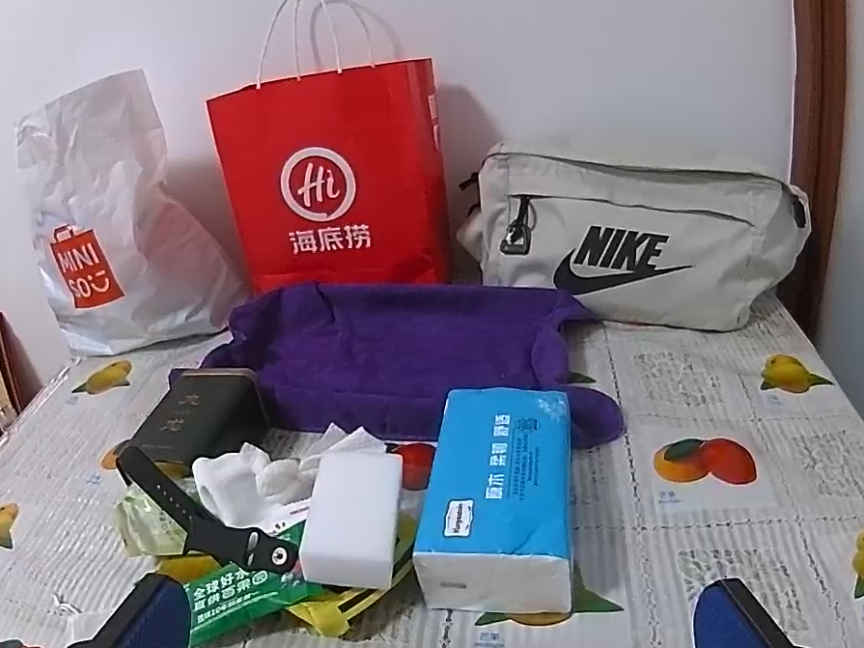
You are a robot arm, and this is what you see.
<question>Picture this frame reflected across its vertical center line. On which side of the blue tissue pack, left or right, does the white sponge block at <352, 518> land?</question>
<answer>Right</answer>
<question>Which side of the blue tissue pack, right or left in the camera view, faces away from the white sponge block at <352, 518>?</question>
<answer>Right</answer>
